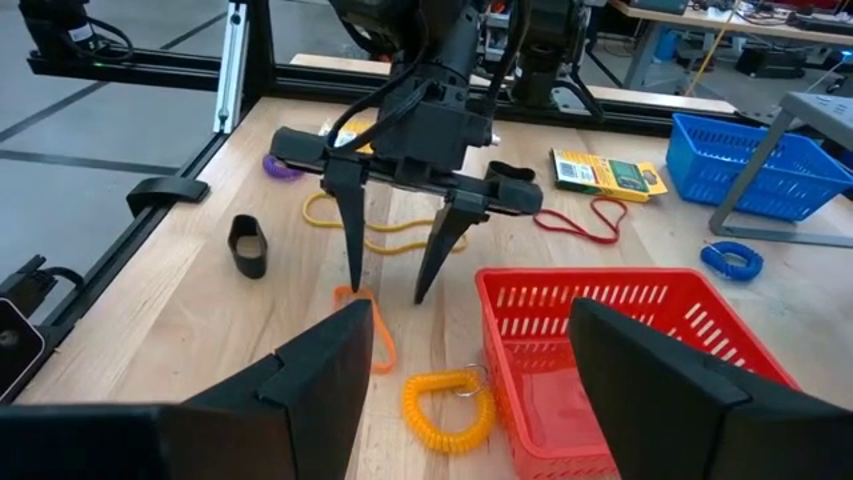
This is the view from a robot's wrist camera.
Q1. Should a planner that only sees the left half of the picture be able to grasp the blue coil seen at column 739, row 272?
A1. no

Q2. Which direction, right or left, would you tug the red basket seen at column 668, row 298 to get it nearer the middle of the image?
A2. left

Q3. Switching sharp focus from the blue coil seen at column 739, row 272 to the yellow coil seen at column 445, row 442, should the focus distance move farther or nearer?
A3. nearer

Q4. If crop_x is updated from the blue coil seen at column 739, row 272's center x to the yellow coil seen at column 445, row 442's center x, does the crop move toward the left or right?
A4. left

Q5. Would the blue coil seen at column 739, row 272 have a bigger row number than the yellow coil seen at column 445, row 442 in an image array where row 0 is the top?
A5. no

Q6. After rotating the image 180 degrees, would the yellow coil seen at column 445, row 442 be shown lower than the blue coil seen at column 739, row 272?
A6. no

